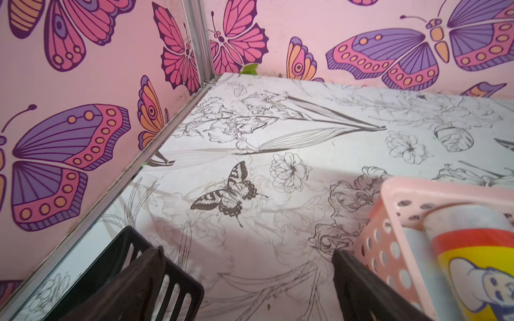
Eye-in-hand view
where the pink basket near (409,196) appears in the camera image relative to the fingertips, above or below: Above
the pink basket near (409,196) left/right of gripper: Right
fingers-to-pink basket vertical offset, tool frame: 0.8 cm up
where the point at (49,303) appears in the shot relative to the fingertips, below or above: Below
